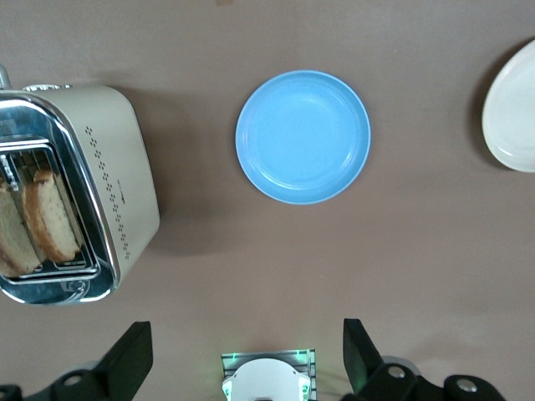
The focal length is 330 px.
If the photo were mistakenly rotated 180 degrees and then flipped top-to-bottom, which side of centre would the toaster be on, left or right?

right

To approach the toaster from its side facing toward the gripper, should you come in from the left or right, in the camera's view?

right

